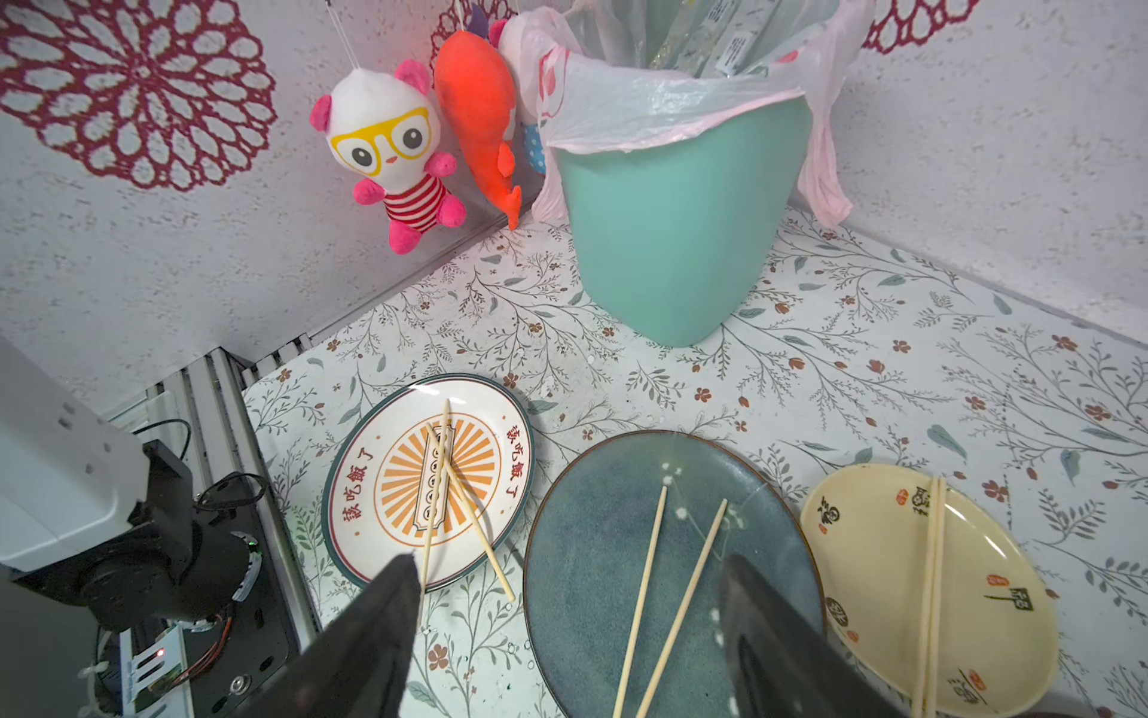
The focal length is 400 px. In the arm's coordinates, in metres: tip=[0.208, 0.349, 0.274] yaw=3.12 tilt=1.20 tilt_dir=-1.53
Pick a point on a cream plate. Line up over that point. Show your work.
Cream plate: at (879, 575)
Spot straight below the gripper: (626, 683)
Error right in the image ≈ 0.194 m
Error up in the image ≈ 0.062 m
Image right, in the arm's axes = (cos(yaw), sin(yaw)) = (cos(3.12), sin(3.12)) = (-1.000, 0.022)
Image up, in the arm's axes = (-sin(yaw), cos(yaw)) = (-0.022, -1.000)
Move = error right · image right + error up · image up = 0.194 · (-1.000, 0.022) + 0.062 · (-0.022, -1.000) = (-0.195, -0.058) m
Goal = tip + move = (0.208, 0.349) + (-0.195, -0.058) = (0.013, 0.291) m
Length of the move = √((-0.195)² + (-0.058)²) = 0.203 m
Already lined up (within 0.02 m)? 0.203 ≥ 0.02, so no
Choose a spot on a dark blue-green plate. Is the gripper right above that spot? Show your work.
Dark blue-green plate: at (589, 545)
Spot straight below the gripper: (626, 683)
Error right in the image ≈ -0.024 m
Error up in the image ≈ 0.085 m
Image right, in the arm's axes = (cos(yaw), sin(yaw)) = (cos(3.12), sin(3.12)) = (-1.000, 0.022)
Image up, in the arm's axes = (-sin(yaw), cos(yaw)) = (-0.022, -1.000)
Move = error right · image right + error up · image up = -0.024 · (-1.000, 0.022) + 0.085 · (-0.022, -1.000) = (0.022, -0.086) m
Goal = tip + move = (0.208, 0.349) + (0.022, -0.086) = (0.230, 0.263) m
Length of the move = √(0.022² + (-0.086)²) = 0.089 m
Lined up (within 0.02 m)? 0.089 ≥ 0.02, so no
